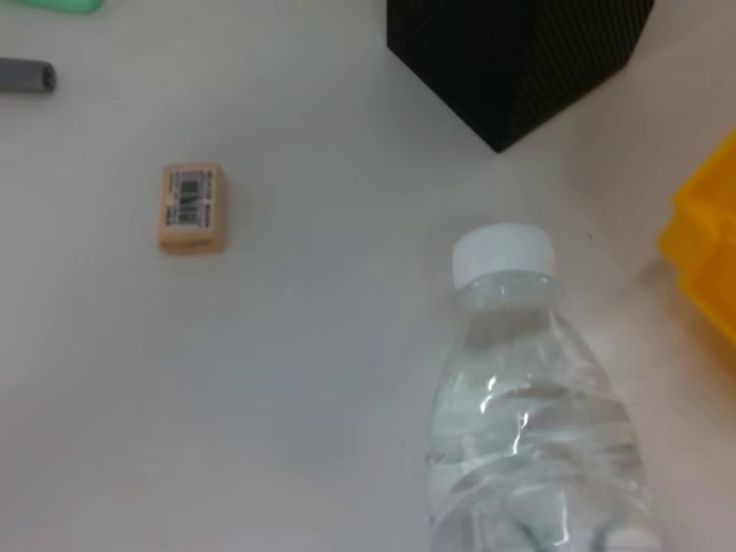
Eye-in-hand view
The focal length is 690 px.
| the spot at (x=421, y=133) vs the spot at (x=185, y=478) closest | The spot at (x=185, y=478) |
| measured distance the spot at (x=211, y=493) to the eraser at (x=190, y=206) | 10 cm |
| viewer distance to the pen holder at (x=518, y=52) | 23 cm |
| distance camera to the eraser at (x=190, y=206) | 25 cm |
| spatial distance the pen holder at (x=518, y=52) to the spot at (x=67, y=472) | 20 cm |
